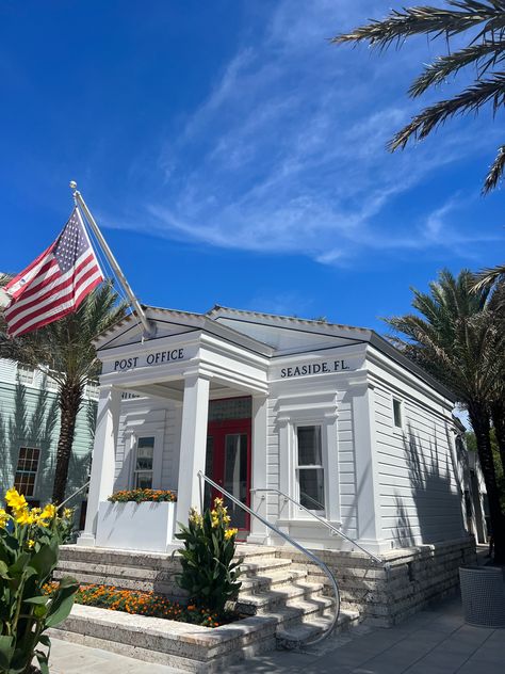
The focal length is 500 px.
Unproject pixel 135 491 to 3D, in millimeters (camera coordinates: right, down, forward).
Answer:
(-2137, 2820, 9086)

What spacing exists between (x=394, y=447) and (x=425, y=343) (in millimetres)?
6363

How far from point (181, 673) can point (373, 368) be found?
6.19 meters

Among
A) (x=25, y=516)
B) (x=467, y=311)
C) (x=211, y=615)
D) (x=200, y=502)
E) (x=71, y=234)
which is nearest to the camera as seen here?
(x=25, y=516)

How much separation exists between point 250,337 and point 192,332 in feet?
7.48

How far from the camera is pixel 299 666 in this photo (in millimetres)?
5797

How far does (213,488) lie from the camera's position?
11141 mm

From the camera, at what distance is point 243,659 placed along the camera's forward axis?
19.5 feet

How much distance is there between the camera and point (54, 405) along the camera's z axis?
19.5 meters

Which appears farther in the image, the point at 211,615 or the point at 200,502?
the point at 200,502

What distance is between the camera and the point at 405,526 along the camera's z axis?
32.5 feet

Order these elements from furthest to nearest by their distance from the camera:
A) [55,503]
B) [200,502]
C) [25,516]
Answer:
[55,503] → [200,502] → [25,516]

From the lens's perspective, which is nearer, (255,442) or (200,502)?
(200,502)

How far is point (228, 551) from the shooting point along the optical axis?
22.5 feet

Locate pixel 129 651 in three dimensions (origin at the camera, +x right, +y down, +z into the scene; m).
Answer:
(-1.51, 3.84, 6.07)

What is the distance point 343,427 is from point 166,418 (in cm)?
455

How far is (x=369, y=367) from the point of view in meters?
9.60

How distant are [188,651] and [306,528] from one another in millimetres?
4075

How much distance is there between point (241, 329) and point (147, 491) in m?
4.60

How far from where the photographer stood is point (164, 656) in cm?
577

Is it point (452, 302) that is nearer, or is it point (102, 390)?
point (102, 390)

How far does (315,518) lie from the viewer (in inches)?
365

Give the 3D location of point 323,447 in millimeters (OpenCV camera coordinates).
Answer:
(1374, 2138, 9617)
